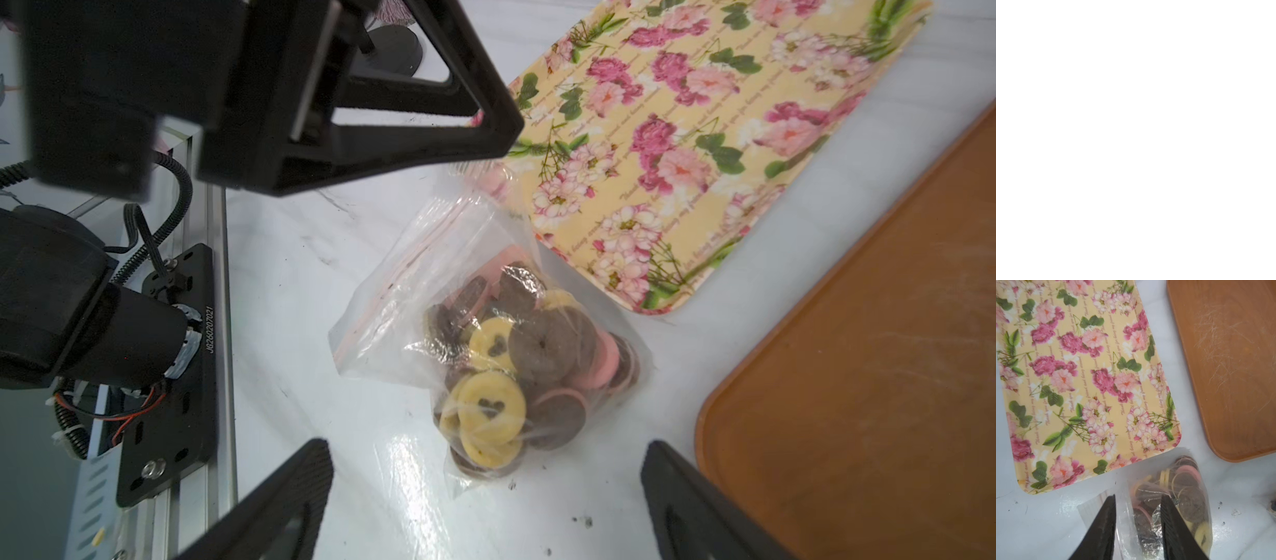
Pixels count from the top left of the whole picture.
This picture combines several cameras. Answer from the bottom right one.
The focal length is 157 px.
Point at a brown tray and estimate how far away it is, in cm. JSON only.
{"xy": [1256, 377], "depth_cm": 24.7}
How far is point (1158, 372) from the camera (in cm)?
22.7
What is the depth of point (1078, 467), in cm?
20.5
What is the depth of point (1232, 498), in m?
0.217
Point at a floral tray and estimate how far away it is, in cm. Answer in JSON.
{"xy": [1074, 377], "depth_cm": 22.3}
